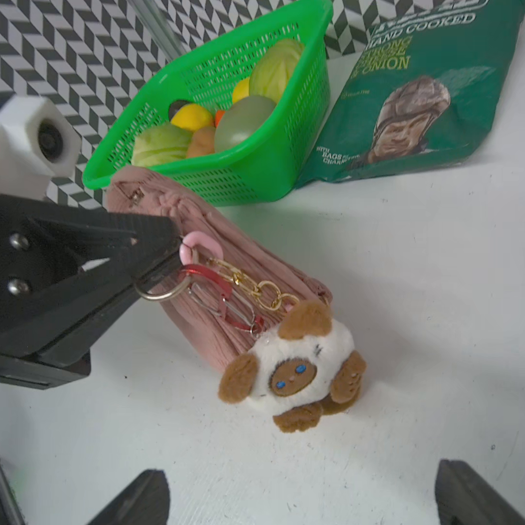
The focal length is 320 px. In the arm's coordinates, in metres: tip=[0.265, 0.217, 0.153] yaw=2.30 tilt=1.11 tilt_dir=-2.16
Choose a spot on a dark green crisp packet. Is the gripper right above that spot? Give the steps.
Dark green crisp packet: at (412, 115)
Where the gripper would land: (386, 504)
Gap right in the image ≈ 0.080 m
Gap up in the image ≈ 0.286 m
Image right, in the arm's axes = (cos(yaw), sin(yaw)) = (cos(2.30), sin(2.30)) = (-0.666, 0.746)
Image up, in the arm's axes = (-sin(yaw), cos(yaw)) = (-0.746, -0.666)
Move = gap right × image right + gap up × image up = 0.080 × (-0.666, 0.746) + 0.286 × (-0.746, -0.666) = (-0.267, -0.131) m
Target = tip + move = (0.265, 0.217) + (-0.267, -0.131) = (-0.002, 0.086) m
Length of the move = √((-0.267)² + (-0.131)²) = 0.297 m
Lined up (within 0.02 m)? 0.297 ≥ 0.02, so no
